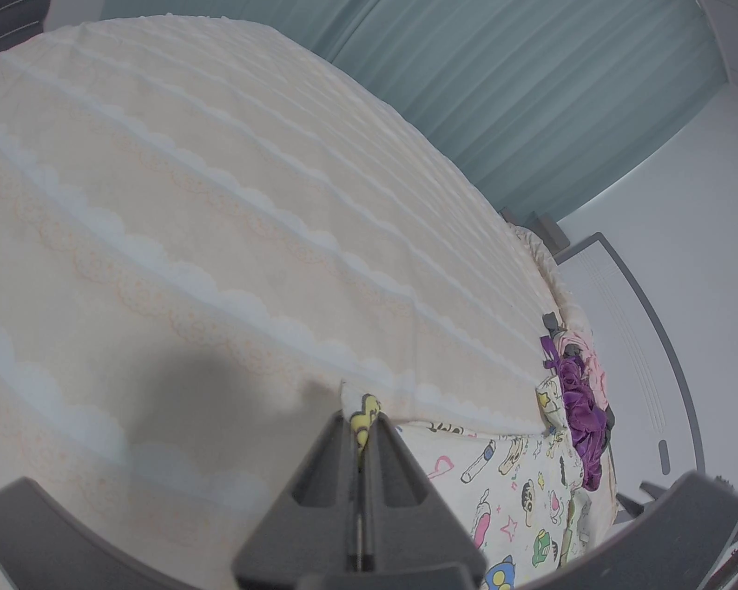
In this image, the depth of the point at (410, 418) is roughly 14 cm.
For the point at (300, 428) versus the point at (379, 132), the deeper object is the point at (379, 132).
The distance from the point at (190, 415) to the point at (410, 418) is 12 cm.
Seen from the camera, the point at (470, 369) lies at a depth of 22 cm.
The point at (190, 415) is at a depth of 7 cm.
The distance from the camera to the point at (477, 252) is 44 cm.
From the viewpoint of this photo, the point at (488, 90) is 88 cm away.
